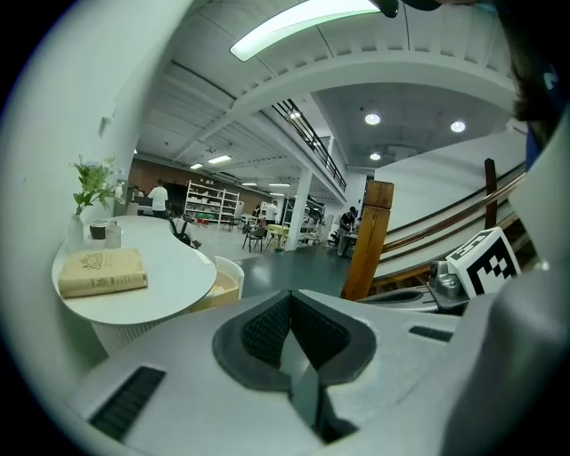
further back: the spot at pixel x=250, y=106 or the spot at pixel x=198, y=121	The spot at pixel x=198, y=121.
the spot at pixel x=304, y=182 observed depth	3.75 m.
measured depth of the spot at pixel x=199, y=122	2.20 m.
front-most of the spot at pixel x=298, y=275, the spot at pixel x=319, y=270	The spot at pixel x=298, y=275.
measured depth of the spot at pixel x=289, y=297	0.10 m.
